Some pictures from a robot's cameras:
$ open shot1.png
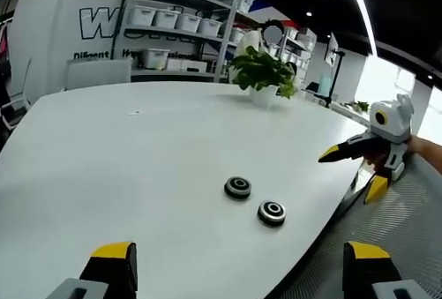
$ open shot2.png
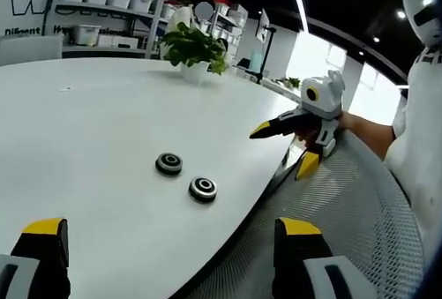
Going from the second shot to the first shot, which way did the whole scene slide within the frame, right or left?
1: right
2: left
1
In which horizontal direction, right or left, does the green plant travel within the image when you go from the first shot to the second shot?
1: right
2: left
2
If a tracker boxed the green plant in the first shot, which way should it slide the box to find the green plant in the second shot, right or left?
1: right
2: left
2
